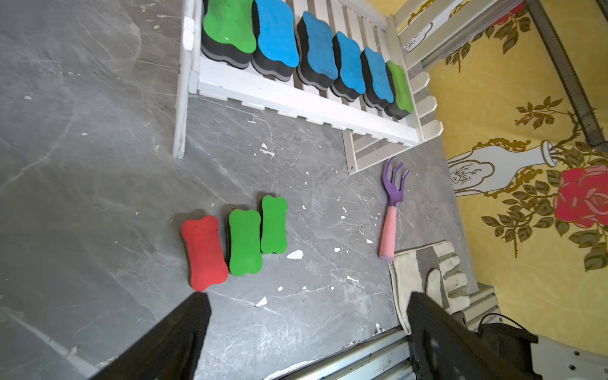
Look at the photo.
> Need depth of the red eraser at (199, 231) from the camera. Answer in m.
approximately 0.232 m
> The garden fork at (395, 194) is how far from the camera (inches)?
approximately 17.9 in
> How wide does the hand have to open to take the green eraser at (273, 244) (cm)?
approximately 3.1 cm
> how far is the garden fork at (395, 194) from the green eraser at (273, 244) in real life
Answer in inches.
approximately 11.9 in
